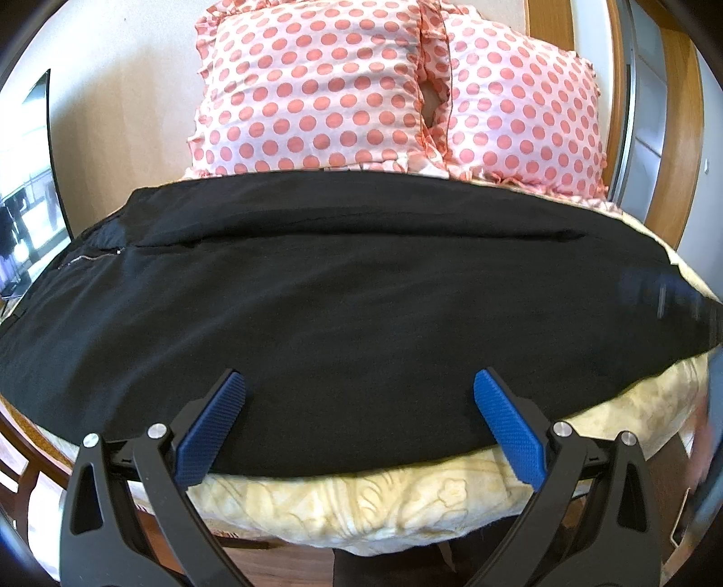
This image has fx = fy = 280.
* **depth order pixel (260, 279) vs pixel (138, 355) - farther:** pixel (260, 279)
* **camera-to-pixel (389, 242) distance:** 221 millimetres
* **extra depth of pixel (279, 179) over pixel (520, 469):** 286 millimetres
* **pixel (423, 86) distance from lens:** 452 millimetres
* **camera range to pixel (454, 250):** 214 millimetres
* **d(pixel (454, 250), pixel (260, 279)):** 149 millimetres
